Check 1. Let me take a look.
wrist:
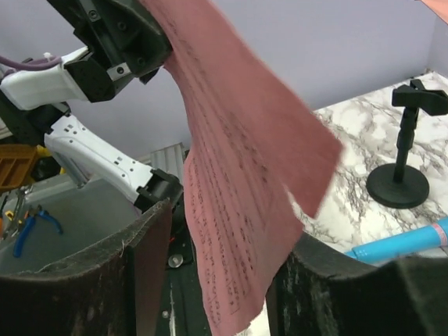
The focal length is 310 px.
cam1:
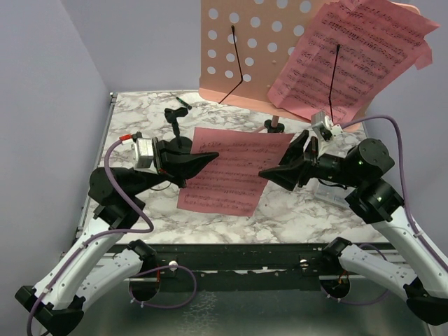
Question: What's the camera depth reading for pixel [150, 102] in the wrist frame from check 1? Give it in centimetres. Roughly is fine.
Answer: 79

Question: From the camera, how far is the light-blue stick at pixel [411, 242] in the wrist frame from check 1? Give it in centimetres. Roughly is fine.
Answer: 49

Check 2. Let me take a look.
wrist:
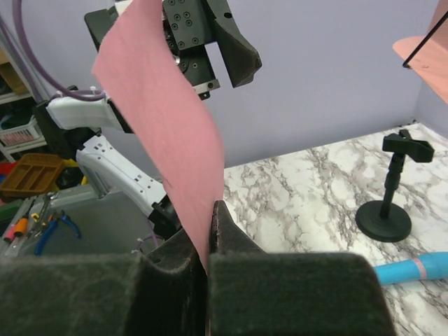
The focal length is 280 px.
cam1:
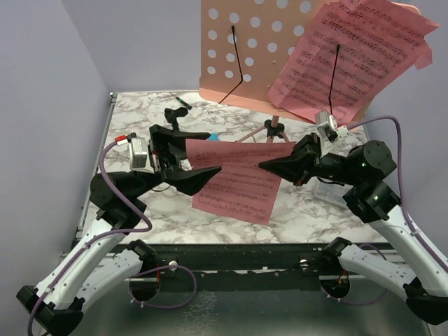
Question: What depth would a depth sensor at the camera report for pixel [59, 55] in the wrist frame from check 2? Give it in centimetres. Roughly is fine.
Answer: 64

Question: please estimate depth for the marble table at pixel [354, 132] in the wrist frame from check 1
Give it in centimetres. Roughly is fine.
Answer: 74

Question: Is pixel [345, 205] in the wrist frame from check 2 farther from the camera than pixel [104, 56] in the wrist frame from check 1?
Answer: Yes

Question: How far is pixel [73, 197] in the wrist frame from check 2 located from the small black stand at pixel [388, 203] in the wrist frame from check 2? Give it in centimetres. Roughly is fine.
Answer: 89

